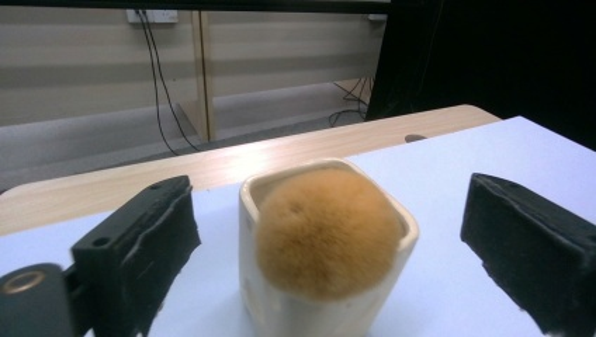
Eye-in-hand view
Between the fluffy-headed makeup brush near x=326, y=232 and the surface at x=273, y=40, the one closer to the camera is the fluffy-headed makeup brush near x=326, y=232.
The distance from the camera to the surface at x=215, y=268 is 25 cm.
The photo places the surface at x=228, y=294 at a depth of 23 cm.
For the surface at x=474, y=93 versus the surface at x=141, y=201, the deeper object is the surface at x=474, y=93.
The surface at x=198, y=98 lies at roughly 139 cm from the camera.
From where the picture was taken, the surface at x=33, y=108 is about 106 cm away.
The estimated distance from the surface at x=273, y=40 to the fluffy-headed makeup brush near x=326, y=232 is 151 cm.
